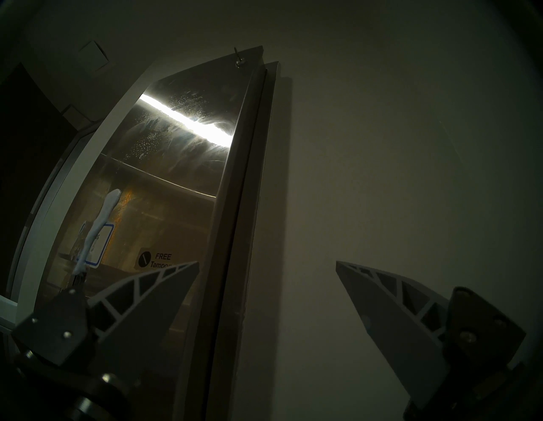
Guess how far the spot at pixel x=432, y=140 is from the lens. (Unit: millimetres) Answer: 241 mm
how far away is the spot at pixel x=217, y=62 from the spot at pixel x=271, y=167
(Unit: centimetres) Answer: 29.9 cm
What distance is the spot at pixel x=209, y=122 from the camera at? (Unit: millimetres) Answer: 283 mm
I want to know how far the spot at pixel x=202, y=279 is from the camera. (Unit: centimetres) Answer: 17.0 cm
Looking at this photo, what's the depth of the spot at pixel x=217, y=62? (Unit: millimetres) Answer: 404 mm
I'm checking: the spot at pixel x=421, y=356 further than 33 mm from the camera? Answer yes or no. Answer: yes
